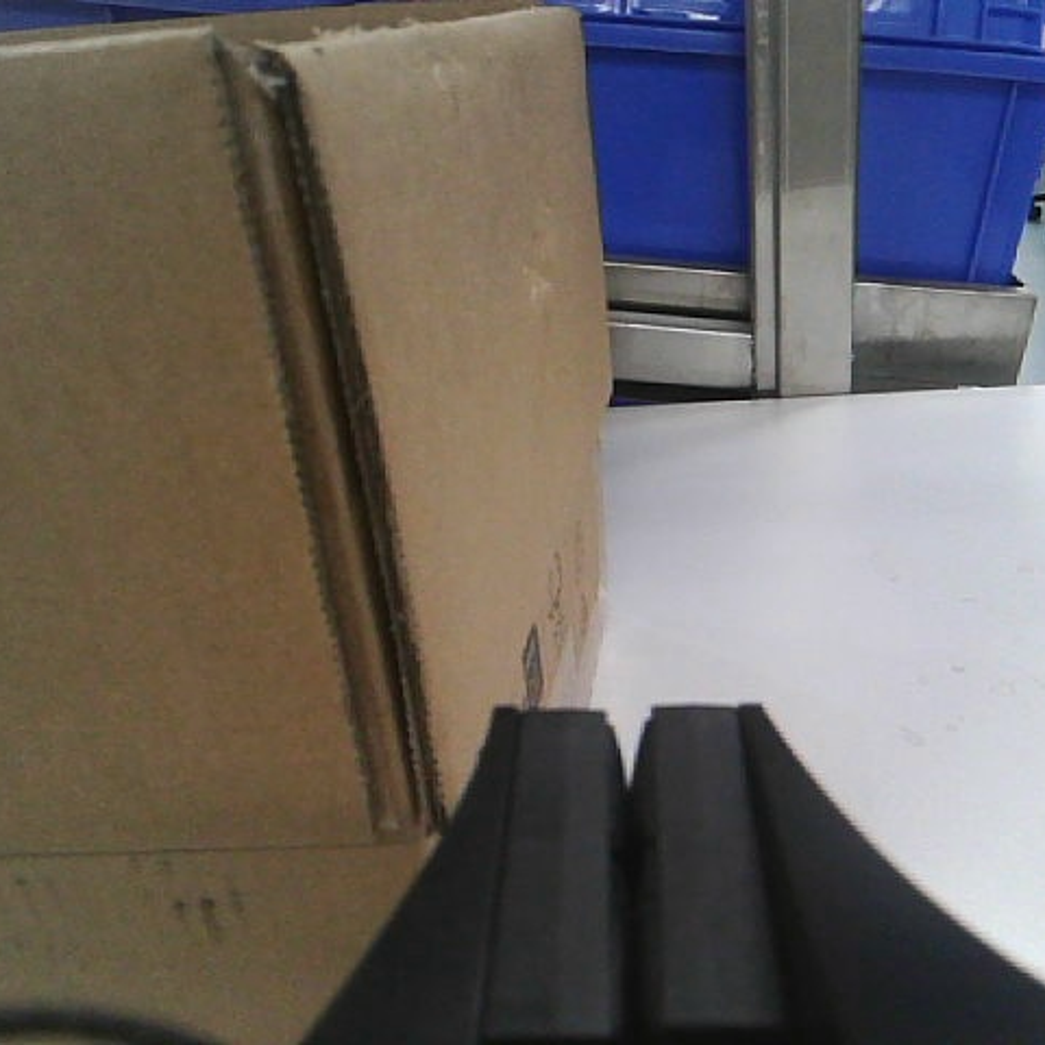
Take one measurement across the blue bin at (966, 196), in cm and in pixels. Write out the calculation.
Actual size ≈ 15.1 cm
Opposite edges: (961, 279), (975, 51)
Apparent size = sqrt((975 - 961)^2 + (279 - 51)^2) = 228 px
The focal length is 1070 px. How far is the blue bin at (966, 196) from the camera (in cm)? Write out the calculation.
Distance from the camera = focal length * actual size / apparent size = 1070 * 15.1 / 228 = 70.9 cm
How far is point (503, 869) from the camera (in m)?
0.083
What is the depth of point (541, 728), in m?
0.103
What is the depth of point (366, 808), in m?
0.191
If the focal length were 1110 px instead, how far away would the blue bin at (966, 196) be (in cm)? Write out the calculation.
Distance from the camera = focal length * actual size / apparent size = 1110 * 15.1 / 228 = 73.5 cm
